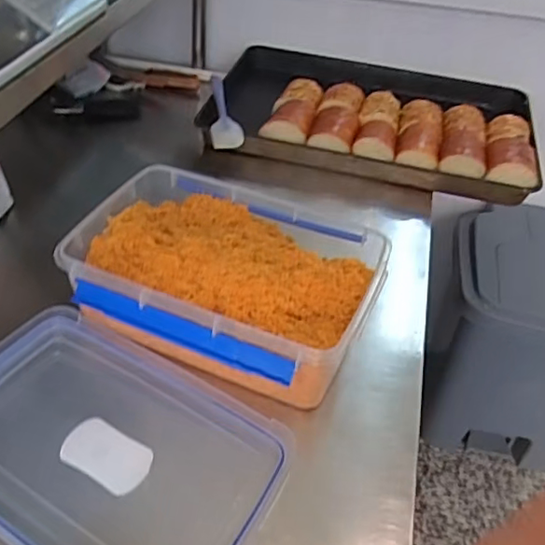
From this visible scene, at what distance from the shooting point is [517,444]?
1.557m

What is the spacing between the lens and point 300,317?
0.679 meters

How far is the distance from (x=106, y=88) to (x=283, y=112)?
0.491 metres

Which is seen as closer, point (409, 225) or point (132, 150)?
point (409, 225)

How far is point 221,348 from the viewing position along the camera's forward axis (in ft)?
2.087

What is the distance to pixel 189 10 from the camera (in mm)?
1303

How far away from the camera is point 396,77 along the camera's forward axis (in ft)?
4.469

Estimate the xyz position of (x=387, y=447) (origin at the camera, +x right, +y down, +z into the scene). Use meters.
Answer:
(0.127, 0.194, 0.662)

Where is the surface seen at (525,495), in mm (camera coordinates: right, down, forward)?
(638, 563, 1535)

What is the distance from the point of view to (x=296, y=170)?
3.545ft

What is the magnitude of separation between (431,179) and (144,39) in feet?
2.574

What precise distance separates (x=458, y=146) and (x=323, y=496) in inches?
26.37

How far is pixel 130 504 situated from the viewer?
0.583m

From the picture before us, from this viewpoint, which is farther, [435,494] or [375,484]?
[435,494]

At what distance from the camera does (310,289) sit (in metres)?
0.690

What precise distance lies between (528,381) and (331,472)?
0.943 metres

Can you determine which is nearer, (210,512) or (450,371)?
(210,512)

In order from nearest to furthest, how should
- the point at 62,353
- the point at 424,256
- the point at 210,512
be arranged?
1. the point at 210,512
2. the point at 62,353
3. the point at 424,256

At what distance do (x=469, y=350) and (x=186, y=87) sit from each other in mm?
870

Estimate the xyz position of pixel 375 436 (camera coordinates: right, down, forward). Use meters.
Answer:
(0.115, 0.184, 0.670)

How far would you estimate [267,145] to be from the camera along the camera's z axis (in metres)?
1.063

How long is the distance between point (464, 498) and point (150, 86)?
1255mm

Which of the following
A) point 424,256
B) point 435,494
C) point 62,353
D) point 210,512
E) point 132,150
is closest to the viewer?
point 210,512
